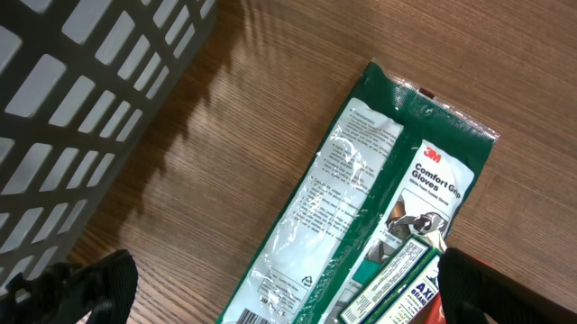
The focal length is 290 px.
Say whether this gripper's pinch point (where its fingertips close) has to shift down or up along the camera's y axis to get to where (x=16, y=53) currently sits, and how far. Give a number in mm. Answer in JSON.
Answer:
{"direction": "up", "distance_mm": 73}

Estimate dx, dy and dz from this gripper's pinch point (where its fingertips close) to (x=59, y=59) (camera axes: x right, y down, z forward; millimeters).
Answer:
(-95, -77, 26)

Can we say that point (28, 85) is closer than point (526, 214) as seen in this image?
Yes

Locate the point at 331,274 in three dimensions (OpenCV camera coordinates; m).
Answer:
(0.033, 0.087, 0.229)

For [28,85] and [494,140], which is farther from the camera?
[494,140]

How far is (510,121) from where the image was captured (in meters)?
0.27

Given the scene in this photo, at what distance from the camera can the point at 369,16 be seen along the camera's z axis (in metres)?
0.28

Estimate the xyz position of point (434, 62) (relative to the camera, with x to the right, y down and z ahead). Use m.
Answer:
(0.137, -0.095, 0.274)

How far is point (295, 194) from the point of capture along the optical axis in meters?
0.24

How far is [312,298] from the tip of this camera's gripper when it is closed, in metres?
0.15

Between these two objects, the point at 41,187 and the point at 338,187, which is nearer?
the point at 41,187

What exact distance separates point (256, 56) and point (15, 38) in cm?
19.0

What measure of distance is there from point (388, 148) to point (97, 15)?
0.21 metres

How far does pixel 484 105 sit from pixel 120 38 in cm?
29.6

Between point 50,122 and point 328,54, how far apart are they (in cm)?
21.9

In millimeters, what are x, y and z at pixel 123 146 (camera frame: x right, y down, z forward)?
(-125, -12, 219)

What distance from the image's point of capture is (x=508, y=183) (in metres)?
0.26

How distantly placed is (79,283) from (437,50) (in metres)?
0.31

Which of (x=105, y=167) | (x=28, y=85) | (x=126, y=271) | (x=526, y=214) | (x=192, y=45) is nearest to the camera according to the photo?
(x=126, y=271)

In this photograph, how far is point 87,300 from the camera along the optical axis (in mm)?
71

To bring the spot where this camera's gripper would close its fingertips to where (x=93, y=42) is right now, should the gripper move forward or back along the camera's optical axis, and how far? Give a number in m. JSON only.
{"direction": "forward", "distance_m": 0.038}

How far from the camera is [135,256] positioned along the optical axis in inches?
9.85

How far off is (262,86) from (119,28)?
0.452ft

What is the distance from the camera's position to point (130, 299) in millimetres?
90

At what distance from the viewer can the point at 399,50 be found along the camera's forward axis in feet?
0.90

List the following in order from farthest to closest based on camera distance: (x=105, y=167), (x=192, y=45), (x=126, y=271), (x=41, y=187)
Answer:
(x=192, y=45) > (x=105, y=167) > (x=41, y=187) > (x=126, y=271)

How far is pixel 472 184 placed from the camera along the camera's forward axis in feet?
0.85
